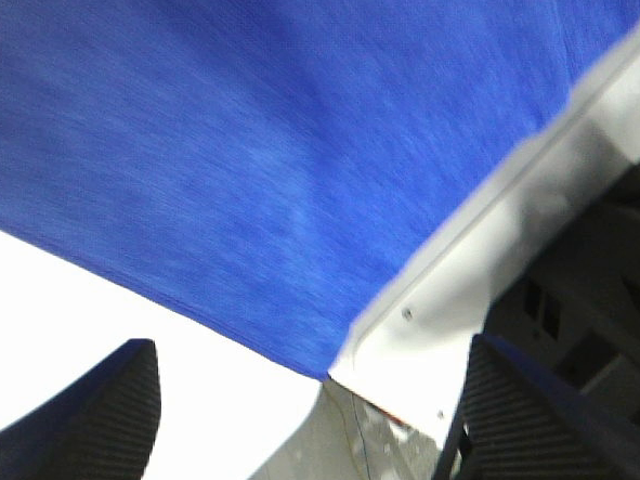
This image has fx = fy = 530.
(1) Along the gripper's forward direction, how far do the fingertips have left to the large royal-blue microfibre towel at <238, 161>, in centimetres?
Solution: About 8.5 centimetres, forward only.
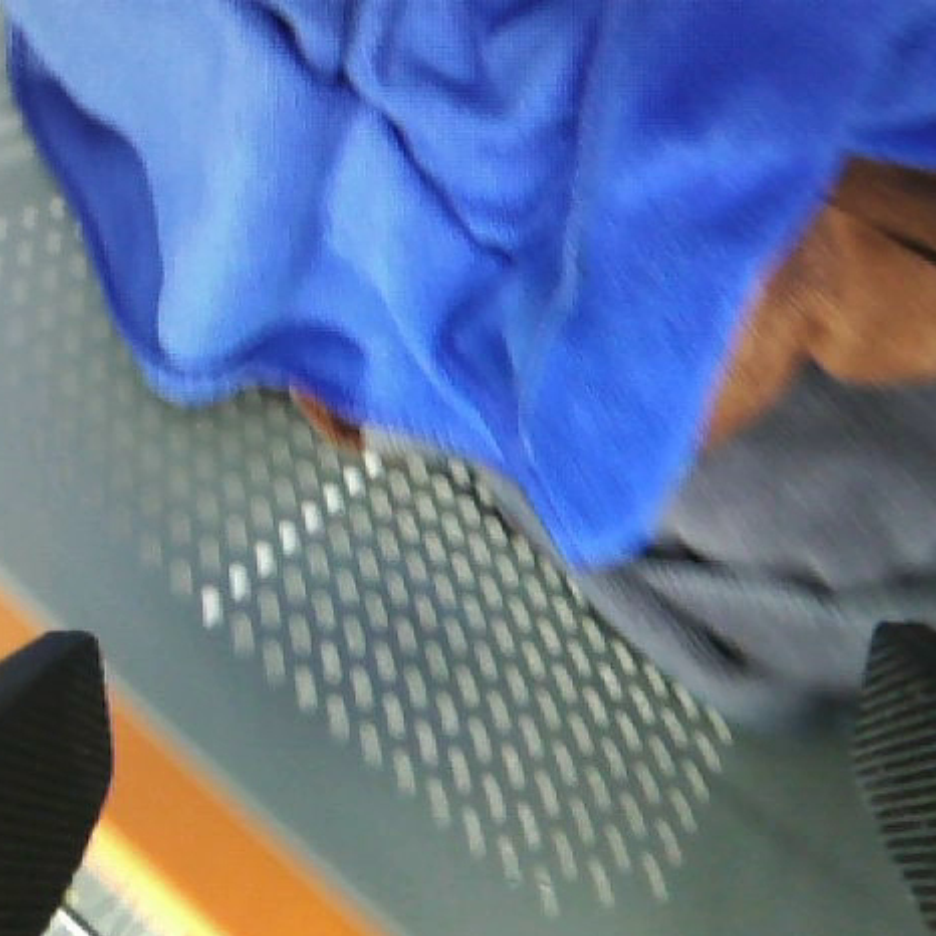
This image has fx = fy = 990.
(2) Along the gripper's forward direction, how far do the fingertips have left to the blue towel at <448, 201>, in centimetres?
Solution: About 13.8 centimetres, forward only.
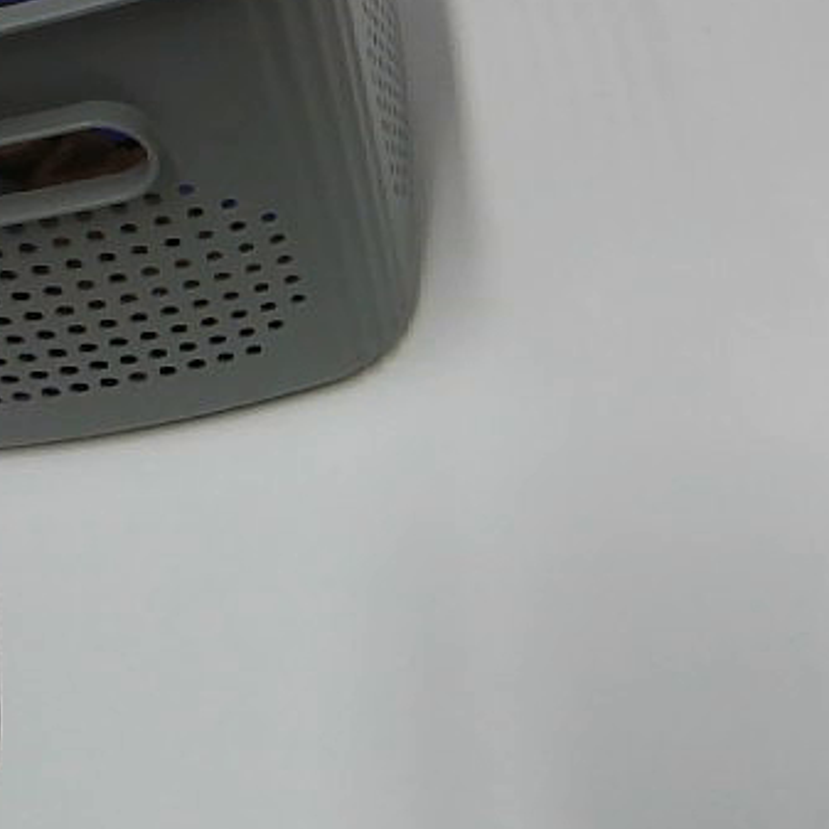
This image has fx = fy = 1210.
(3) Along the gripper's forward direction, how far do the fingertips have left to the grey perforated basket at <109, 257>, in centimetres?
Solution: About 25.8 centimetres, forward only.
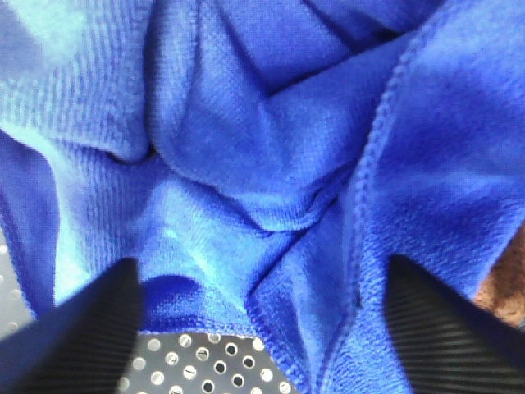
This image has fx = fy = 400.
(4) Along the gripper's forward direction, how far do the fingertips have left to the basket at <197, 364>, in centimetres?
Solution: About 4.3 centimetres, forward only.
